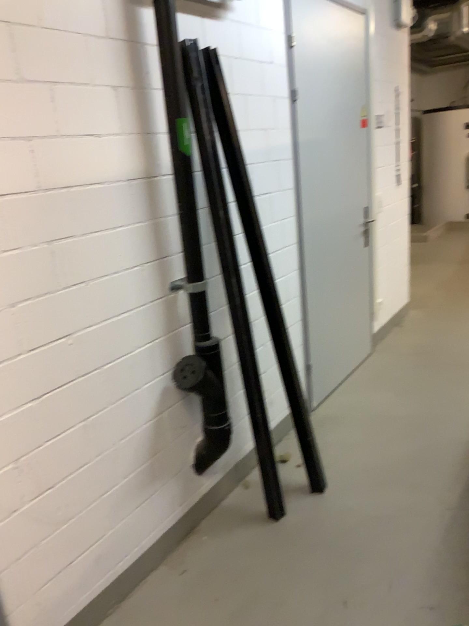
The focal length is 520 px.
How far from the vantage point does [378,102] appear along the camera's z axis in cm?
371

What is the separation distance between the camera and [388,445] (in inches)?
108

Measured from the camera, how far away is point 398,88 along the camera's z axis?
4.00 meters

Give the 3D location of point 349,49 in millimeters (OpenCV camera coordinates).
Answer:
(709, -1571, 3195)

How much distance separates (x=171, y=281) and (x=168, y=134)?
54cm

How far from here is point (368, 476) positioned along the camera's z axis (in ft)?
8.18

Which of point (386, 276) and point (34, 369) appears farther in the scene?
point (386, 276)

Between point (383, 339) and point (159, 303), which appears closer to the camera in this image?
point (159, 303)

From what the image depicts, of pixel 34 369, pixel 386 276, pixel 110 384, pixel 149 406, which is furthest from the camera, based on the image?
pixel 386 276

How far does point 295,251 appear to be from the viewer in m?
2.82

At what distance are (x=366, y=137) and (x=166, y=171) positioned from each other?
2128 millimetres

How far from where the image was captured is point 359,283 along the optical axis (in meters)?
3.62

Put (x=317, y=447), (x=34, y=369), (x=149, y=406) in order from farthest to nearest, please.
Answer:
(x=317, y=447)
(x=149, y=406)
(x=34, y=369)

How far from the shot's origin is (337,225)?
10.6 feet

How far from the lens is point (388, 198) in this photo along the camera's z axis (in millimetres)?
3994

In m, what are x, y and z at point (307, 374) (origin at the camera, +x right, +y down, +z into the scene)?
(0.44, 0.40, 3.06)

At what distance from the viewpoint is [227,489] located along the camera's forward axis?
247cm

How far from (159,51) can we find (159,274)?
2.60 ft

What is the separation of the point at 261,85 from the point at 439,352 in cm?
240

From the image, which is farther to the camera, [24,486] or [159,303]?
[159,303]

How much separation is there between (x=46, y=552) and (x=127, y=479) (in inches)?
14.3

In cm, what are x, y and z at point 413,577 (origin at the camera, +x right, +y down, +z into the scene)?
(65, 98, 190)

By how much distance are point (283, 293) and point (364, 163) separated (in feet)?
4.47
